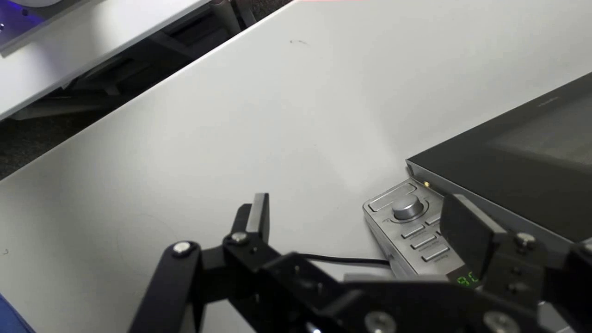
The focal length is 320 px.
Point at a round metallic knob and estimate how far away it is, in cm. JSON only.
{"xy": [408, 206], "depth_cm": 34.1}
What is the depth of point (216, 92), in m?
0.40
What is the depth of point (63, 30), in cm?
50.4
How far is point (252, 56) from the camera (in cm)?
38.9
